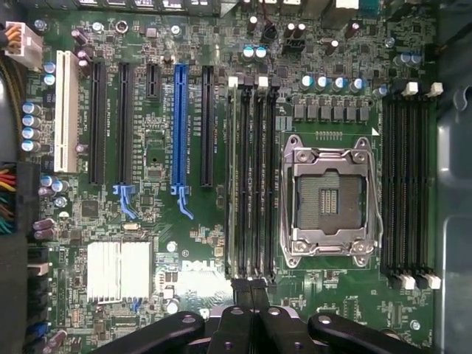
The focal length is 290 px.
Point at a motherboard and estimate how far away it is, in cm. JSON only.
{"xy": [254, 141], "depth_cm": 22.5}
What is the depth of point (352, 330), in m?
0.088
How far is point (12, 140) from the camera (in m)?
0.208
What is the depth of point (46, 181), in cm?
20.9
